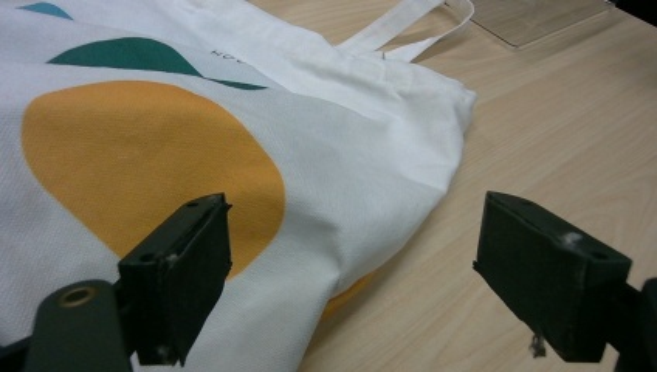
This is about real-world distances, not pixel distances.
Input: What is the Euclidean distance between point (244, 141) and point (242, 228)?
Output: 3.7 cm
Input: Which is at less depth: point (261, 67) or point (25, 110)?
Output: point (25, 110)
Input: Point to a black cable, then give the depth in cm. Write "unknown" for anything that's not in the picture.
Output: unknown
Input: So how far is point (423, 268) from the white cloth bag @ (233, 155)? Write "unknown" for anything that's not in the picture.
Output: 12.4 cm
